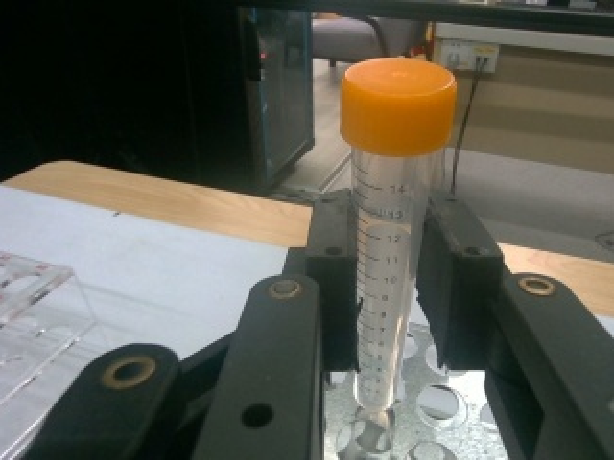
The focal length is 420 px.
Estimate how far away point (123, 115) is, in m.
1.31
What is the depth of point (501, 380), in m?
0.07
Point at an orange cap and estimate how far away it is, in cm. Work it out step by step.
Pixel: (398, 96)
Opposite edges: (343, 104), (454, 110)
Size in the image = sqrt((454 - 343)^2 + (110 - 104)^2) = 111 px
Actual size: about 1.8 cm
Distance from the camera = focal length * actual size / size in the image = 420 * 1.8 / 111 = 6.8 cm
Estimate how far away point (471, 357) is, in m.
0.08
